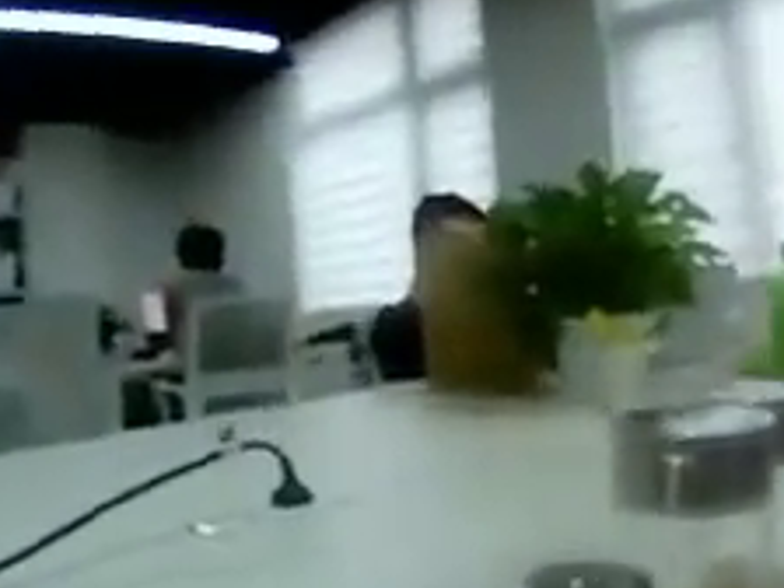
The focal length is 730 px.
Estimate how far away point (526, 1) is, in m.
2.989
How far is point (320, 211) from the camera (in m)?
4.345
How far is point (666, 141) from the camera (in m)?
2.623
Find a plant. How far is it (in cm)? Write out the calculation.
Location: (610, 243)
Opposite edges: (571, 182), (628, 313)
Size in pixels = √((628 - 571)² + (313 - 182)²) = 143 px
Physical size ≈ 21.5 cm
Distance from the camera = focal length · physical size / size in pixels = 730 · 21.5 / 143 = 109.8 cm
